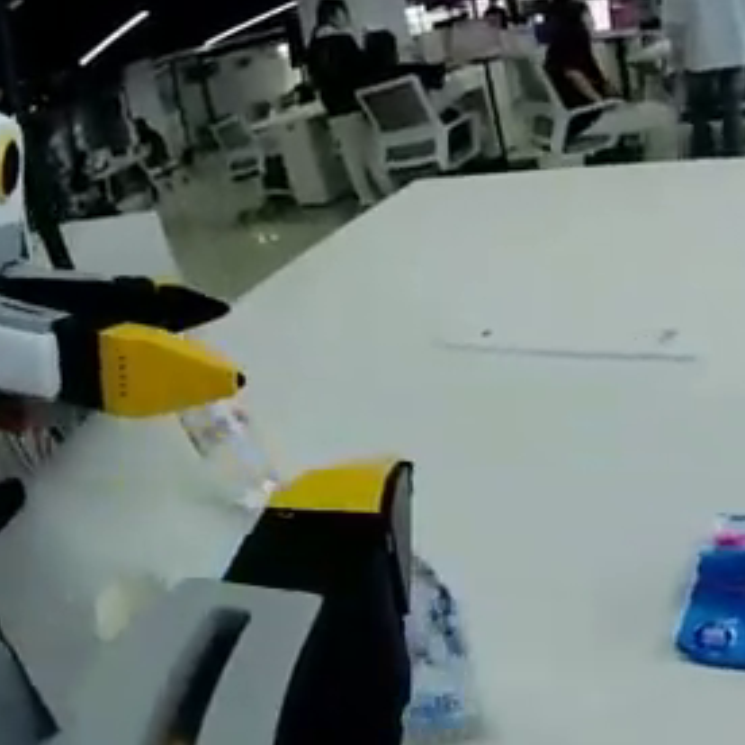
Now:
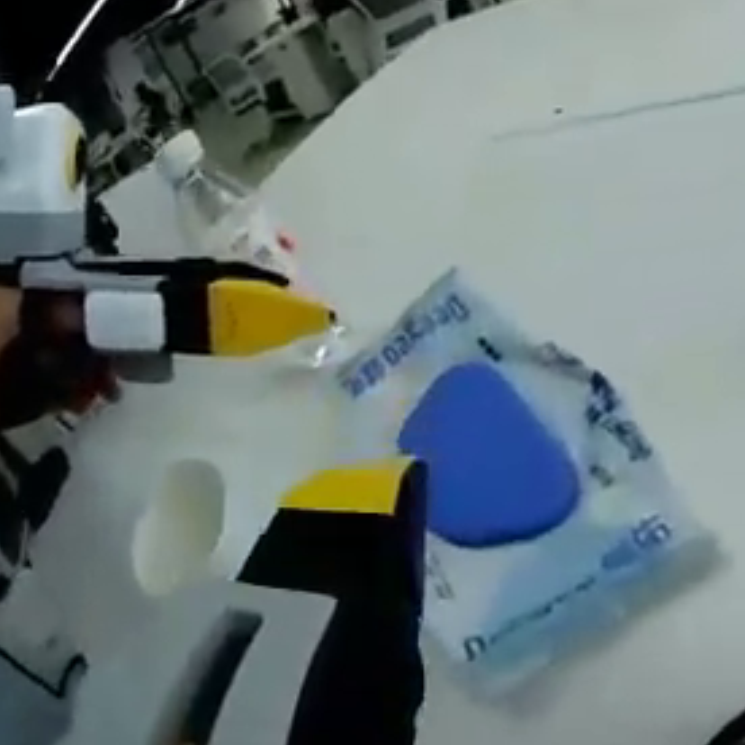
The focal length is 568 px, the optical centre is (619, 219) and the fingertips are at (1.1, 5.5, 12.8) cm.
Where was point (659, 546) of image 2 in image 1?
[449, 713]
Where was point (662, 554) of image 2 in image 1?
[448, 719]
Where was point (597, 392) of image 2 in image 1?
[441, 600]
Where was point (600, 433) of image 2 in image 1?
[434, 630]
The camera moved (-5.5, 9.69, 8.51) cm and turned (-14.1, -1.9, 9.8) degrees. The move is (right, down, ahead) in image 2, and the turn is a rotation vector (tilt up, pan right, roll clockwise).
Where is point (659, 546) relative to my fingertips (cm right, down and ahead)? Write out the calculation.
Match in image 1: (449, 713)
Lens distortion: too large to triangulate
Estimated depth ≈ 17.7 cm
Right of the camera ≈ 1.4 cm
Down from the camera ≈ 11.6 cm
Offset = (right, down, depth) − fingertips = (1.4, 11.6, 17.7) − (1.1, 5.5, 12.8) = (0.3, 6.1, 4.9) cm
Is that point where the fingertips would close? no
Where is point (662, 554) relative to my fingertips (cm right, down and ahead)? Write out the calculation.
Match in image 1: (448, 719)
Lens distortion: too large to triangulate
Estimated depth ≈ 17.3 cm
Right of the camera ≈ 1.5 cm
Down from the camera ≈ 11.7 cm
Offset = (right, down, depth) − fingertips = (1.5, 11.7, 17.3) − (1.1, 5.5, 12.8) = (0.4, 6.2, 4.5) cm
Is that point where the fingertips would close? no
